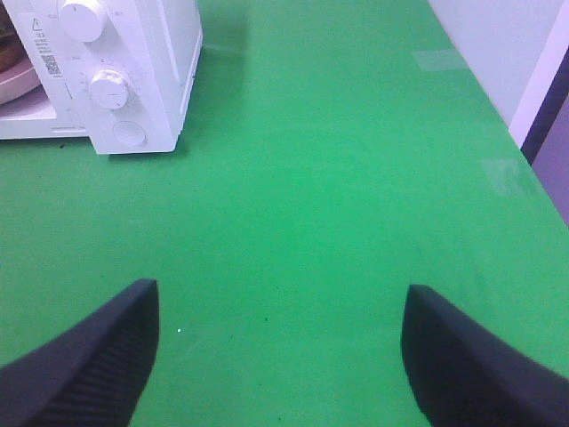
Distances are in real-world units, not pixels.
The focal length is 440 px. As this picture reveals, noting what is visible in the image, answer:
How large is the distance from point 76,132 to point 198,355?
0.297 metres

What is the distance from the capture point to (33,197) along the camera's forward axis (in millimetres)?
507

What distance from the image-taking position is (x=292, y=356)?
37.2cm

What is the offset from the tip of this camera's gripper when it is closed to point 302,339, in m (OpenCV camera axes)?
(0.015, 0.091, 0.261)

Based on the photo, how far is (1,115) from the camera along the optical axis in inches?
20.91

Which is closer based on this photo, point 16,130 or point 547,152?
point 16,130

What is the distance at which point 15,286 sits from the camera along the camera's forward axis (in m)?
0.428

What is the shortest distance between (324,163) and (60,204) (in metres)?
0.303

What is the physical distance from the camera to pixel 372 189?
496mm

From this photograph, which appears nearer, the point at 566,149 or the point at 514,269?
the point at 514,269

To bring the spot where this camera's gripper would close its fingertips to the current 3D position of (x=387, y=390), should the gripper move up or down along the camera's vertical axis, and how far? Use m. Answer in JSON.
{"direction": "down", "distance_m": 0.120}

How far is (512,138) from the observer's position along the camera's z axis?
545 millimetres

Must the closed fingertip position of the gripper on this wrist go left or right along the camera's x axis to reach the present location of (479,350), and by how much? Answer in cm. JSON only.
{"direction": "right", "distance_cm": 3.8}

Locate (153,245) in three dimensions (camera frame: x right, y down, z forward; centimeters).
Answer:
(-13.4, 5.0, 45.5)

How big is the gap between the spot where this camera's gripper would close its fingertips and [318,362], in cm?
27.0

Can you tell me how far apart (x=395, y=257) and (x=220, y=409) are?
0.209 metres

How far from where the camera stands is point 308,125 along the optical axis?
57.5cm

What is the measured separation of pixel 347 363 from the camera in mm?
366

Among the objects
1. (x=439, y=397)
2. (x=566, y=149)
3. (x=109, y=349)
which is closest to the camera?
(x=109, y=349)

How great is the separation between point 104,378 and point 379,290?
357mm

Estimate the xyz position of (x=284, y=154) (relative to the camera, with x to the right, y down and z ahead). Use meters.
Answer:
(0.000, -0.052, 0.540)

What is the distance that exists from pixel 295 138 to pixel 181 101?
14.9 centimetres

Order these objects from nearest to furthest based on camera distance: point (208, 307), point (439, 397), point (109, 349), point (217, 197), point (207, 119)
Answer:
point (109, 349) → point (439, 397) → point (208, 307) → point (217, 197) → point (207, 119)

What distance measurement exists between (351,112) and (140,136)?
10.59 inches

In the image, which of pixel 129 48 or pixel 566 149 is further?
pixel 566 149

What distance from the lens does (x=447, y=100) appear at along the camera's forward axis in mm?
599

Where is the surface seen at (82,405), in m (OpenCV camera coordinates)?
(-0.031, 0.032, 0.068)
